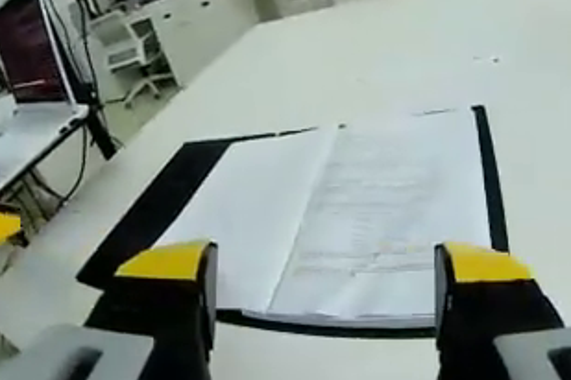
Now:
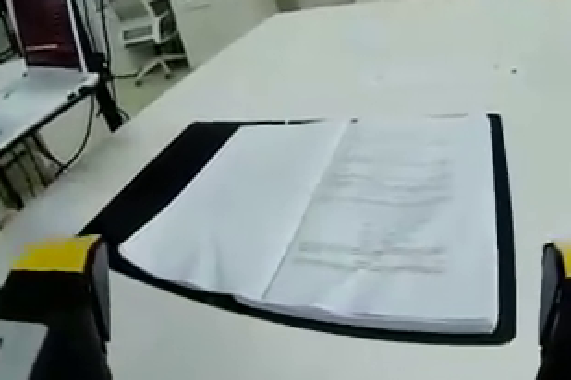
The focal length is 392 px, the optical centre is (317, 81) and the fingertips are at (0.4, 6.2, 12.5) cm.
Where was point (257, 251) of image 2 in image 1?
[259, 265]
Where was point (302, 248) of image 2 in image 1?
[302, 257]
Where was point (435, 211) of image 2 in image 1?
[428, 208]
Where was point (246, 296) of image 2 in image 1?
[252, 309]
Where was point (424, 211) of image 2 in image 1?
[417, 209]
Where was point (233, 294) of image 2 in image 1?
[239, 308]
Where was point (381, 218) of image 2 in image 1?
[376, 220]
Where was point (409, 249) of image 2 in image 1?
[405, 248]
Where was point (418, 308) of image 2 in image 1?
[419, 305]
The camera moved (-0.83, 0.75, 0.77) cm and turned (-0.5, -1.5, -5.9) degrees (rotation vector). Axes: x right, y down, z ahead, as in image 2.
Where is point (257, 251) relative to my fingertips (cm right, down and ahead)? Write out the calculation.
Same point in image 1: (259, 265)
Lens distortion: too large to triangulate
Depth ~ 33.7 cm
Right of the camera ~ -5.6 cm
Down from the camera ~ 15.9 cm
From the fingertips = (right, down, depth) - fingertips = (-5.6, 15.9, 33.7) - (0.4, 6.2, 12.5) = (-6.0, 9.7, 21.2) cm
If I closed now, would that point be between the fingertips? no
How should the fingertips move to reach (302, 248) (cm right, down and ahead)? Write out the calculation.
Same point in image 1: (302, 257)
Lens distortion: too large to triangulate
Depth ~ 32.9 cm
Right of the camera ~ -1.4 cm
Down from the camera ~ 15.0 cm
From the fingertips = (right, down, depth) - fingertips = (-1.4, 15.0, 32.9) - (0.4, 6.2, 12.5) = (-1.8, 8.8, 20.4) cm
If I closed now, would that point be between the fingertips? no
